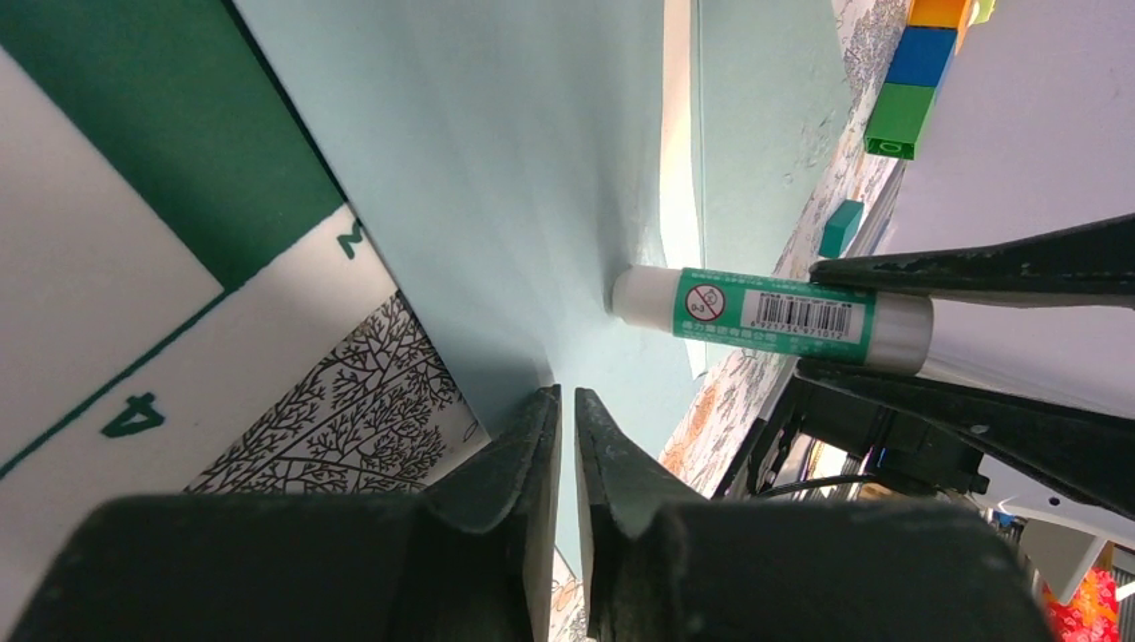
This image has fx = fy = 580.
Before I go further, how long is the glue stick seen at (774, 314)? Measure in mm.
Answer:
77 mm
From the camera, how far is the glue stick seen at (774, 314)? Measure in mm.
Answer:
141 mm
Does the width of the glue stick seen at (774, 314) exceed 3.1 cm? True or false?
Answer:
false
